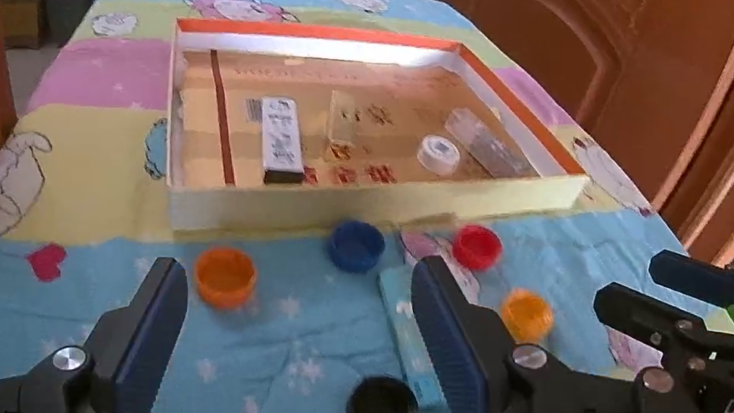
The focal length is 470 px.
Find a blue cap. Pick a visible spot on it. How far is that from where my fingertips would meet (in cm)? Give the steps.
Where the fingertips would meet: pixel (301, 265), depth ≈ 13.1 cm
Blue cap: pixel (354, 245), depth ≈ 25.4 cm
Ahead = object depth − fingertip depth = 25.4 − 13.1 = 12.3 cm
Right of the fingertips ≈ 2.9 cm
Down from the fingertips ≈ 2.2 cm
Straight-line distance = √(ahead² + right² + down²) = √(12.3² + 2.9² + 2.2²) = 12.8 cm
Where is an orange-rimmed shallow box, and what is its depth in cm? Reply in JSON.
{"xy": [405, 85], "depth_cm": 42.8}
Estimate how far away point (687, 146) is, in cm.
51.1
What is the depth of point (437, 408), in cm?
18.1
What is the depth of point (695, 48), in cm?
48.4
